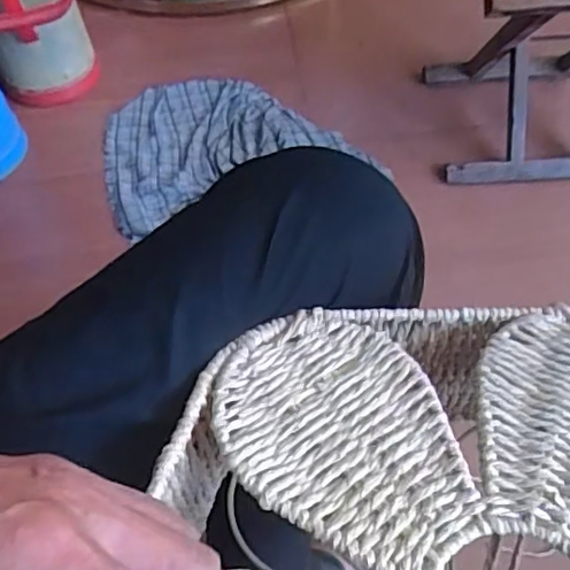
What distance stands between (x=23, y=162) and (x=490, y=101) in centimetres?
74.9

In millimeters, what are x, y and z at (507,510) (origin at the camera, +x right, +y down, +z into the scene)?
(101, 103, 295)

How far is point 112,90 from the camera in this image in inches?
46.06

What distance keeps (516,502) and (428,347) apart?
11.8 cm

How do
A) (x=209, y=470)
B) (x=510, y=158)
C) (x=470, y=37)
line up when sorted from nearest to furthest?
(x=209, y=470)
(x=510, y=158)
(x=470, y=37)

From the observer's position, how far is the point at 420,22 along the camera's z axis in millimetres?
1272

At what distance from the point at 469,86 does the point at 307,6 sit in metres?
0.370

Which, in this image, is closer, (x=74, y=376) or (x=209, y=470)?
(x=74, y=376)

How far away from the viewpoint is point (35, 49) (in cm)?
106.7

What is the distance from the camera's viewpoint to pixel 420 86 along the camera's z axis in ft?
3.690

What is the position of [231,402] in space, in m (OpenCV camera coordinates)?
(-0.026, 0.057, 0.325)

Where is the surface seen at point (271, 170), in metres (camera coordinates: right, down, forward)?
(-0.007, -0.062, 0.388)

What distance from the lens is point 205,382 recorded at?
0.332 m

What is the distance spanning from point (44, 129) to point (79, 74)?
108 mm

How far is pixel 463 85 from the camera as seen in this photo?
1.124 m

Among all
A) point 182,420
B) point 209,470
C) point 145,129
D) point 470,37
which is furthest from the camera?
point 470,37

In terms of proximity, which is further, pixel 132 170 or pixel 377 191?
pixel 132 170

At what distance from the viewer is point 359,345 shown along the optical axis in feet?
1.162

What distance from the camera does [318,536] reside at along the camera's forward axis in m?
0.287

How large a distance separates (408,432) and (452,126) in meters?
0.844

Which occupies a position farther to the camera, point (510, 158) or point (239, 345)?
point (510, 158)

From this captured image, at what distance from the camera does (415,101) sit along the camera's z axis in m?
1.105
